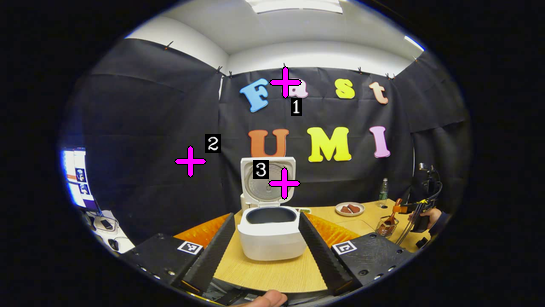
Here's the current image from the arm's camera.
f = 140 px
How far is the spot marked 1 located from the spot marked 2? 1043 millimeters
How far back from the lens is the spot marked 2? 800 millimeters
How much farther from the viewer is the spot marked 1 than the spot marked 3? 454 millimeters
